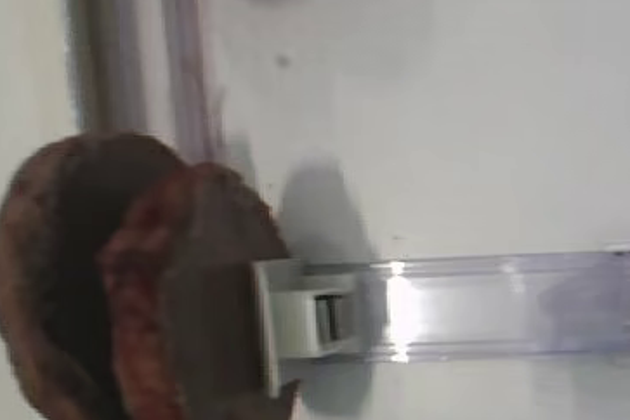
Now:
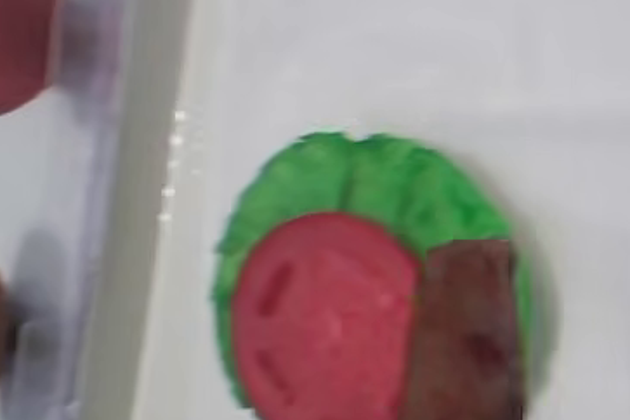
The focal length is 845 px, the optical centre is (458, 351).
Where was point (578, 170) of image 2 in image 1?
out of view
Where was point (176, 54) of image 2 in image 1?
out of view
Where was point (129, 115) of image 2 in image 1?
out of view
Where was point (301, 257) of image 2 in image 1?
out of view
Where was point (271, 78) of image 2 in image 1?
out of view
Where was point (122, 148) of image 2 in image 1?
out of view
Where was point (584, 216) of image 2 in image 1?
out of view
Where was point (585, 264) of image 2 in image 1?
out of view
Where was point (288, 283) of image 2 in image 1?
out of view
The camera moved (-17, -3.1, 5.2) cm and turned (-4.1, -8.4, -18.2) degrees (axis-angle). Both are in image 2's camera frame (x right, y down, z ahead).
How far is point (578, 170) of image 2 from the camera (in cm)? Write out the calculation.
In image 1: out of view, so can't triangulate
Depth by eye ≈ 27.9 cm
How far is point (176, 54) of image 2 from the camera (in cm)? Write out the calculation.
In image 1: out of view, so can't triangulate
Depth by eye ≈ 32.7 cm
